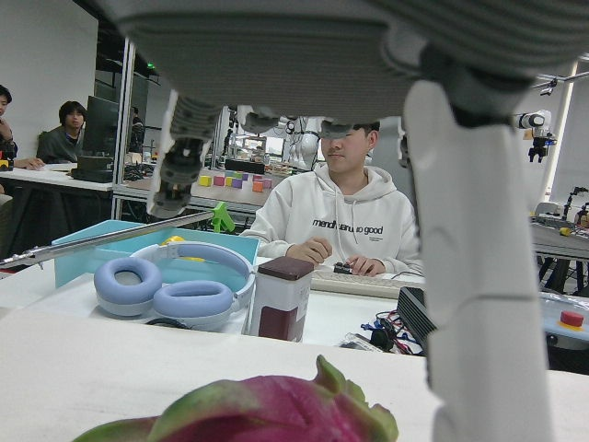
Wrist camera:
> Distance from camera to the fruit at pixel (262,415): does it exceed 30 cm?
no
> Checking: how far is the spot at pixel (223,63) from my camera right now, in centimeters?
Depth: 9 cm.
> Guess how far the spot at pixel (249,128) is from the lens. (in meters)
Somewhere near 0.16 m.
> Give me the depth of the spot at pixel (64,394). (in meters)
Maybe 0.34 m.
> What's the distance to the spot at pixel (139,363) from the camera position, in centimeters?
It's about 40 cm away.
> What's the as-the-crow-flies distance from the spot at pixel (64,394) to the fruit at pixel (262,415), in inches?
The distance is about 10 in.
